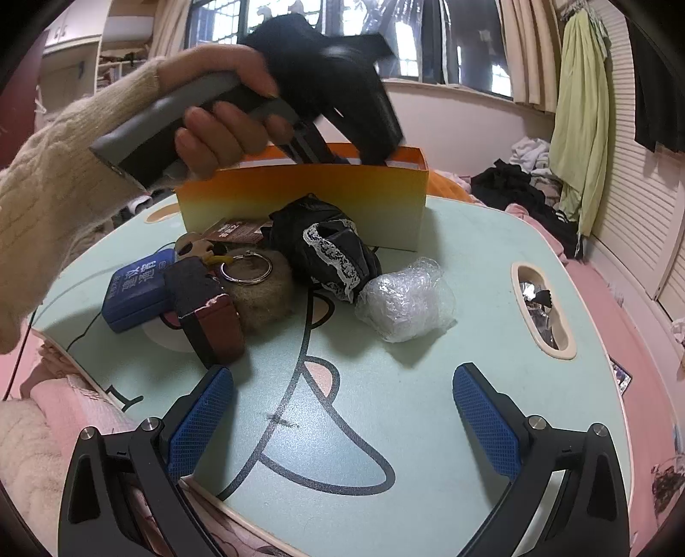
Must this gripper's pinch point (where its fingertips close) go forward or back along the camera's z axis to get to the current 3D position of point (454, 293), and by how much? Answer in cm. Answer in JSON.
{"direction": "forward", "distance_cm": 3.5}

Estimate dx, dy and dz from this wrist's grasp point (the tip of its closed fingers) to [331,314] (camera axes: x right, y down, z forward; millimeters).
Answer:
(-7, -23, 22)

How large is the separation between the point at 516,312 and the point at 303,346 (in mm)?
137

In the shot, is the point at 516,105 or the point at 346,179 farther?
the point at 516,105

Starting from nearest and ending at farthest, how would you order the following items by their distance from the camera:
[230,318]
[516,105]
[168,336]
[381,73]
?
[230,318] → [168,336] → [516,105] → [381,73]

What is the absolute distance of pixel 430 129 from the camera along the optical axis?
3.845ft

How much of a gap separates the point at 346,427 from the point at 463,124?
59.66 inches

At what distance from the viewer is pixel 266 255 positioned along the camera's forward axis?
0.471 ft

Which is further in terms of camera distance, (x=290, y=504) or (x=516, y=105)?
(x=516, y=105)

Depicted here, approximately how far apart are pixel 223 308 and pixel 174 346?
0.192 ft

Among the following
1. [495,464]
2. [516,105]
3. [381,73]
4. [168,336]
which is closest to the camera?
[495,464]

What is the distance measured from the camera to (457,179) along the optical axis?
3.107 feet

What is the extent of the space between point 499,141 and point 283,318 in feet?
4.955

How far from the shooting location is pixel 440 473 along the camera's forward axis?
0.078m

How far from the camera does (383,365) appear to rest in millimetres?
123

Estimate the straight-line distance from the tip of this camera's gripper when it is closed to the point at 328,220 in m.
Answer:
0.077

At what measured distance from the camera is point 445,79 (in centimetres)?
99.5

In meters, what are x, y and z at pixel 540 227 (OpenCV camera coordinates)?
(0.613, -0.198, 0.631)

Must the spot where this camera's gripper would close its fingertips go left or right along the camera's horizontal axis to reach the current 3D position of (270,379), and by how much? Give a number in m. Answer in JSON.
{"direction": "left", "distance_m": 0.035}

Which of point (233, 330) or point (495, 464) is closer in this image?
point (495, 464)

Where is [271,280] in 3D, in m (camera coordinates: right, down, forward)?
(-0.036, -0.006, 0.131)

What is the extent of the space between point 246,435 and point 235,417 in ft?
0.035

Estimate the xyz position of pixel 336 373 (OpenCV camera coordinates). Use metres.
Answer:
(-0.003, 0.038, 0.120)

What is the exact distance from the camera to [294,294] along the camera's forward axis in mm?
165

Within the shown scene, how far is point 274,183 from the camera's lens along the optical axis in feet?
0.597

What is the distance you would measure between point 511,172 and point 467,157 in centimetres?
30.4

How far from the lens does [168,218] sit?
0.296 m
